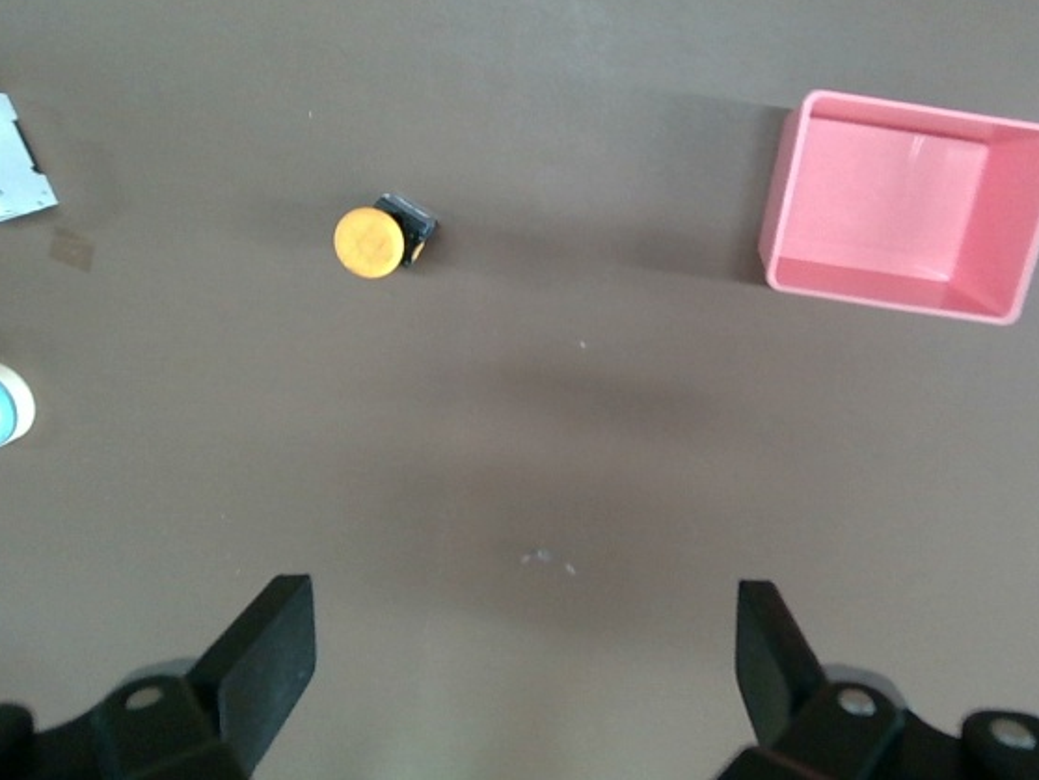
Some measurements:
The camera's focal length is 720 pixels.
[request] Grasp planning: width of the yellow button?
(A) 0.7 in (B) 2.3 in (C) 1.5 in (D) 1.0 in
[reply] C
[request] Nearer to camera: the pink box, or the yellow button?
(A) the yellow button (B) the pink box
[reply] A
